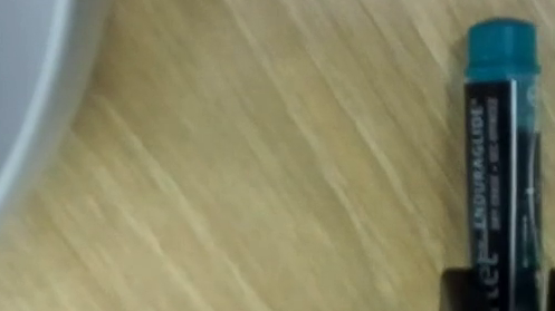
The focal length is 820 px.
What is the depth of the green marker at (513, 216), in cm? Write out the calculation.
Real span ≈ 1.5 cm
Edges: (468, 217), (541, 216)
Apparent span = √((541 - 468)² + (217 - 216)²) = 73 px
Depth = focal length · real span / apparent span = 820 · 1.5 / 73 = 16.8 cm
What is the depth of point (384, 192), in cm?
18.7
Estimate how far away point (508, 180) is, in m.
0.17
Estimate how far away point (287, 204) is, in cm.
18.8
